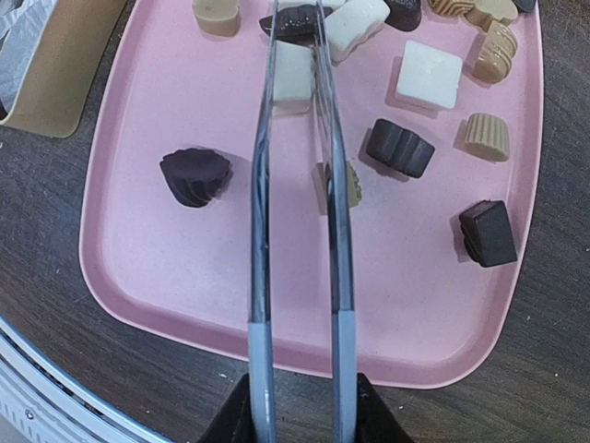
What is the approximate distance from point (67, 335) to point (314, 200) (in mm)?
179

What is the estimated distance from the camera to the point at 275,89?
0.118m

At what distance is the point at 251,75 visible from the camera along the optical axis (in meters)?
0.137

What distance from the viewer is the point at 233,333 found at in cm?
14.6

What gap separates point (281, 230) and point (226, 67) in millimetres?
83

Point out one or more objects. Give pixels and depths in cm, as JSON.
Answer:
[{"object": "white square", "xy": [428, 74], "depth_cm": 11.7}, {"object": "tray", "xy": [184, 268], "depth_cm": 14.5}]

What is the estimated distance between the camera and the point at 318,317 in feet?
0.472

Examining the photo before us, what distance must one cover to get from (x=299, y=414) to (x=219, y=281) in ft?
0.287

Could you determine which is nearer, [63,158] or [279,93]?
[279,93]

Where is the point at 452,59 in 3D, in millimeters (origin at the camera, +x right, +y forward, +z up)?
(68, 116, 71)

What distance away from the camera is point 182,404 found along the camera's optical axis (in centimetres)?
15.4

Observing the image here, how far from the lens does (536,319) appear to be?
0.461 feet

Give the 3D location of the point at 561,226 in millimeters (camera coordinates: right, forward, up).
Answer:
(151, 136, -4)

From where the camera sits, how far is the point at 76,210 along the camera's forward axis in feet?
0.489

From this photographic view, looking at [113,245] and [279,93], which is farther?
[113,245]

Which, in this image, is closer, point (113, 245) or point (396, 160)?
point (396, 160)

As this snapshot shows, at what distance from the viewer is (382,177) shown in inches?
5.43

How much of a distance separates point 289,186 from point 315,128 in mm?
29
